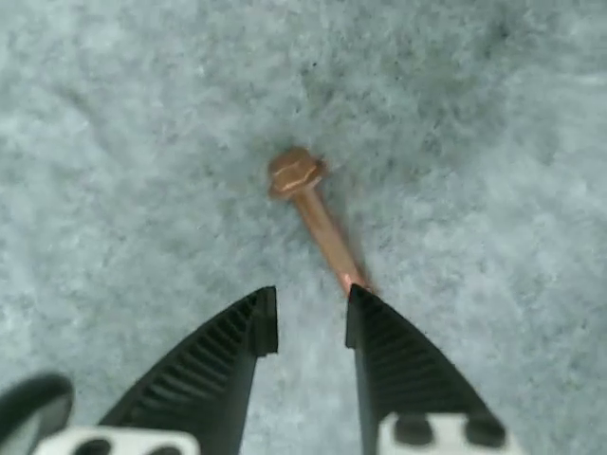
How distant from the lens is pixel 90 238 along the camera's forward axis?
0.156 m

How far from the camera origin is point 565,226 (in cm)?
16.6

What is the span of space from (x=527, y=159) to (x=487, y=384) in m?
0.102

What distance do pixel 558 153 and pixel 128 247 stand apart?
160mm

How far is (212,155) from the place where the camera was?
14.8cm

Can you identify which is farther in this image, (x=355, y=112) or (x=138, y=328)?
(x=138, y=328)

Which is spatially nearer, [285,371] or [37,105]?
[37,105]

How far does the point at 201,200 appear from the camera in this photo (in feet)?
0.503

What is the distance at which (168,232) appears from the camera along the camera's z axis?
15.7 cm

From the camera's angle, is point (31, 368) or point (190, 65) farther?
point (31, 368)

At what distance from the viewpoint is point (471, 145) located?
15.3 centimetres

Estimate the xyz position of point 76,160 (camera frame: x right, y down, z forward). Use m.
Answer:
(-0.076, -0.023, 0.145)

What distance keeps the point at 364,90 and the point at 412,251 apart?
0.064m

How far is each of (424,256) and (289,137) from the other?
70 mm

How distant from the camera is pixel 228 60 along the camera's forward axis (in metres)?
0.137

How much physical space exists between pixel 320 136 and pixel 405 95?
32 millimetres

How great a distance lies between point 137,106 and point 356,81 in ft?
0.237

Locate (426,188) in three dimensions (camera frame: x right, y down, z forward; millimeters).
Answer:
(46, -15, 157)

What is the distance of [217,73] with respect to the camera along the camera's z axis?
0.455 feet

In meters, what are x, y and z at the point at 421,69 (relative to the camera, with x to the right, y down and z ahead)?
(0.040, -0.053, 0.142)

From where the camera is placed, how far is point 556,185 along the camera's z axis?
0.160 m
